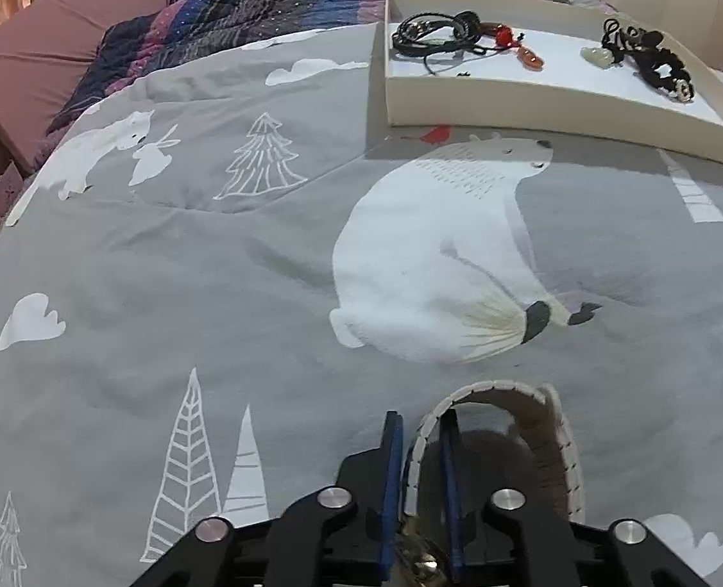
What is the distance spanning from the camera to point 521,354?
13.8cm

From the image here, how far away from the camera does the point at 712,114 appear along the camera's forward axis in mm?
238

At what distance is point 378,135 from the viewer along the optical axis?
0.218 meters

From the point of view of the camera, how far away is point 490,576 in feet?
0.190

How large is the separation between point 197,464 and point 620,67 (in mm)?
439

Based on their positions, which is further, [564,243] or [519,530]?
[564,243]

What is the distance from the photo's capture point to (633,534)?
5.3cm

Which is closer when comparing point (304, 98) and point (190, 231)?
point (190, 231)

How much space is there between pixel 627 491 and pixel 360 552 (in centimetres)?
10.3

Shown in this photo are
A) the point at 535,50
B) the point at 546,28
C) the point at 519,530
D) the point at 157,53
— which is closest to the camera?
the point at 519,530

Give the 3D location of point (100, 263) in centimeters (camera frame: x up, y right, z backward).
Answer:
(2.0, -15.1, -19.1)

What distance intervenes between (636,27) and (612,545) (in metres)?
0.503

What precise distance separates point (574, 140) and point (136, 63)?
147.6cm

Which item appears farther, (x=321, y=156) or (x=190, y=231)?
(x=321, y=156)

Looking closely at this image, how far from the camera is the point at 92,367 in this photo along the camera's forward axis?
0.506 feet

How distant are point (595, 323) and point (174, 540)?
185 millimetres

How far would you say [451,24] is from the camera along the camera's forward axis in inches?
11.32

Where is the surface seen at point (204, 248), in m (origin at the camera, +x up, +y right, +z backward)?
(0.023, -0.077, -0.184)

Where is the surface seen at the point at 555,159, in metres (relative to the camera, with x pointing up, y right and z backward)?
(0.079, 0.107, -0.197)

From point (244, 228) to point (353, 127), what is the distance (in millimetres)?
92

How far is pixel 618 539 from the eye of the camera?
5.3 centimetres

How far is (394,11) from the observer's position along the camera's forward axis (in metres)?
0.335

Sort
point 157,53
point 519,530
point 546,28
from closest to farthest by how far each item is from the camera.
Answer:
point 519,530
point 546,28
point 157,53
